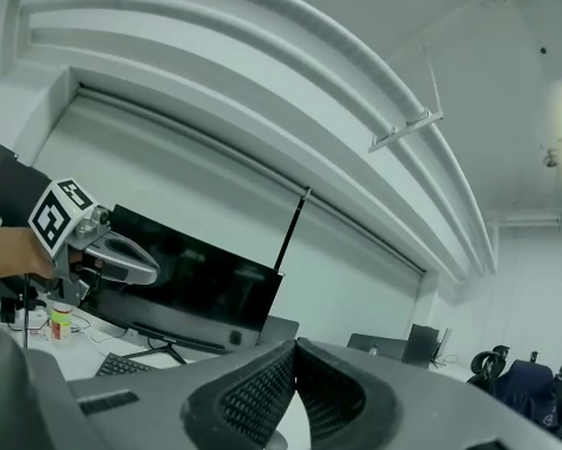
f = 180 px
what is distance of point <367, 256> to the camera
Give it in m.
1.358 m
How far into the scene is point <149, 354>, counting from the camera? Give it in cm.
47.1 cm
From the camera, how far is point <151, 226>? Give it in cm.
50.4 cm
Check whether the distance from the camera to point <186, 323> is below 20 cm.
no
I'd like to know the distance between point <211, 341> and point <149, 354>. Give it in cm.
24.2 cm
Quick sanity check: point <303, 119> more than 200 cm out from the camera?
no
